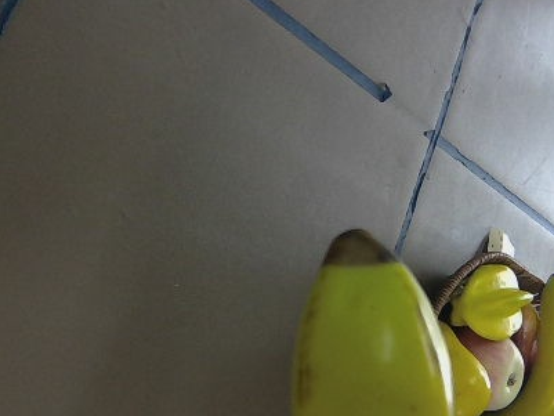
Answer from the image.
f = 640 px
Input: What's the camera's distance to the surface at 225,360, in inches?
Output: Around 18.2 inches
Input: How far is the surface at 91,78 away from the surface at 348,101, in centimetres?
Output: Around 22.2 centimetres
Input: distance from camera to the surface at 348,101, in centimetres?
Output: Around 50.6 centimetres
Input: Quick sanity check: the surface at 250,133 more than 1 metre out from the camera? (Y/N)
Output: N
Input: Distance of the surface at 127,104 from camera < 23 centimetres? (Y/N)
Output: N
